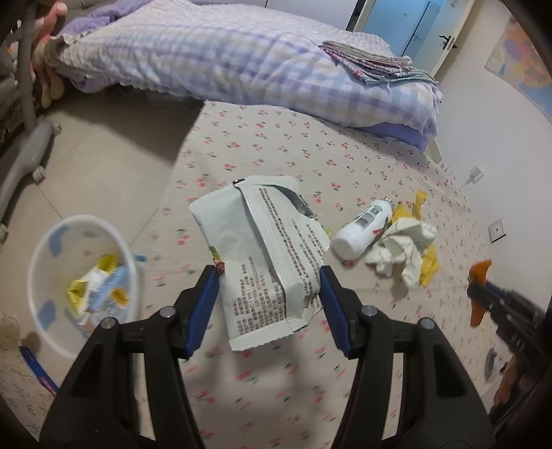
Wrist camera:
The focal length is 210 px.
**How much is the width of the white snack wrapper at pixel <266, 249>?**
Around 2.6 in.

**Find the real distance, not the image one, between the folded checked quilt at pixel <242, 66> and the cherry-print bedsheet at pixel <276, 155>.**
Around 10.4 in.

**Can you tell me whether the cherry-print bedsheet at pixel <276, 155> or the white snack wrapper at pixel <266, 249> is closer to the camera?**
The white snack wrapper.

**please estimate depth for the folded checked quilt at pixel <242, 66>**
Around 14.8 in.

